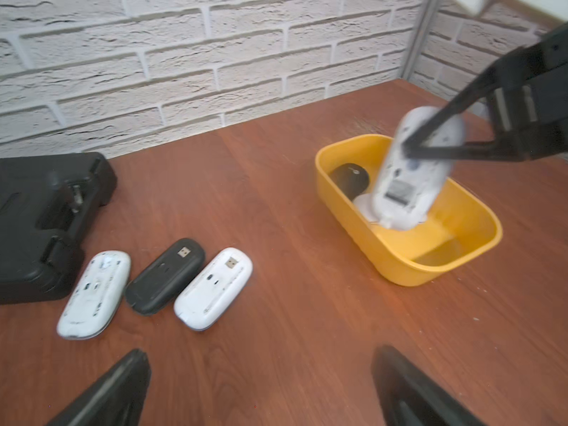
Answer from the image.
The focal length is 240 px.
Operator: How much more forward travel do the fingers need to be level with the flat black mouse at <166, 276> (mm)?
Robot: 180 millimeters.
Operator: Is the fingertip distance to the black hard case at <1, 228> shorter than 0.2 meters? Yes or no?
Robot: No.
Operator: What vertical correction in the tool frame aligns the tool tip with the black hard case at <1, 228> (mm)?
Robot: Down by 64 millimeters.
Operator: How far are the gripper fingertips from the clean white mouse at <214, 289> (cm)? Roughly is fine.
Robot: 21 centimeters.
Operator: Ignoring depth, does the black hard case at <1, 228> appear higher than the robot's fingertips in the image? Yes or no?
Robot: Yes.
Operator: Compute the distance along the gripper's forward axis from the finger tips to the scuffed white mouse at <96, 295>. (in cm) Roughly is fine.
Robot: 16 centimeters.
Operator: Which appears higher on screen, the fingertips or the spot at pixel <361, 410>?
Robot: The fingertips.
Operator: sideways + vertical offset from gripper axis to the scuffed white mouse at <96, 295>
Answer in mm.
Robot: Left by 208 millimeters; down by 125 millimeters.
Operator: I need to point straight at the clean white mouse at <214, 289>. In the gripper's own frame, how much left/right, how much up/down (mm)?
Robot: Left by 62 millimeters; down by 120 millimeters.
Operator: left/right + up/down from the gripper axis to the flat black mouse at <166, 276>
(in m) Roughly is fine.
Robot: Left by 0.13 meters; down by 0.11 meters.
